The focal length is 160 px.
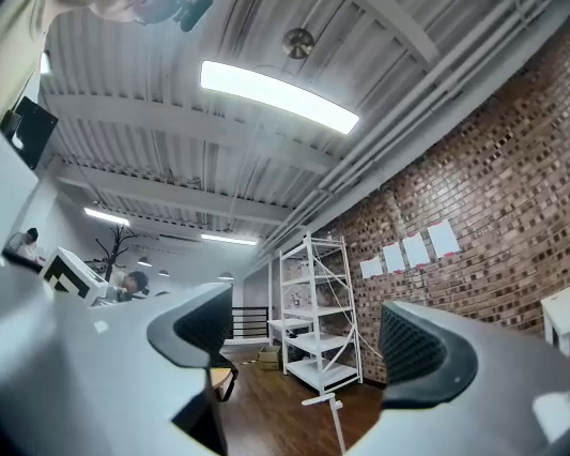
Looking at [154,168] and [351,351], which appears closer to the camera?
[351,351]

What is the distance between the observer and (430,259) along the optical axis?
112.7 cm

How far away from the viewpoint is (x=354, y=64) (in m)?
0.972

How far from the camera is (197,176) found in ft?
8.047

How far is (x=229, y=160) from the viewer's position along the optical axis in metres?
2.154

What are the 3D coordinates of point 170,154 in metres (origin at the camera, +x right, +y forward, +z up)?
(-1.702, 1.988, 1.016)

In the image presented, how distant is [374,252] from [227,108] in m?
2.337

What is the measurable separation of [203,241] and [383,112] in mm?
5148

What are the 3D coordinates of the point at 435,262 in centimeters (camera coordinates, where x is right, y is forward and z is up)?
(129.8, 107.4, -34.6)

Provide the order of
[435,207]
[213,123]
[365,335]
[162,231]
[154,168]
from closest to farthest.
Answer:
1. [435,207]
2. [213,123]
3. [365,335]
4. [154,168]
5. [162,231]

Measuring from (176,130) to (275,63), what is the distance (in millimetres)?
1155

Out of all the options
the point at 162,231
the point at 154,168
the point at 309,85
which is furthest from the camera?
the point at 162,231

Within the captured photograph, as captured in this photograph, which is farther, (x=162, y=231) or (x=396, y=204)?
(x=162, y=231)

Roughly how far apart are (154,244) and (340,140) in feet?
22.011

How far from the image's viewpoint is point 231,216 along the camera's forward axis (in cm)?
289.2

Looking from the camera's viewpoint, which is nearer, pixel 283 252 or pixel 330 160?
pixel 330 160

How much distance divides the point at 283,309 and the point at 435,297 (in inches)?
78.77

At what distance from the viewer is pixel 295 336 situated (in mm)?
2186

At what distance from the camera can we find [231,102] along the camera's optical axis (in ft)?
4.526

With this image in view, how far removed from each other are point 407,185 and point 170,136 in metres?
2.939

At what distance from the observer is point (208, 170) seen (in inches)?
92.72

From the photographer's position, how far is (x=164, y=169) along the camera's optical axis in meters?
2.246

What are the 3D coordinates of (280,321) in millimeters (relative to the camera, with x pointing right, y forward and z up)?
(-102, 2854, -1742)
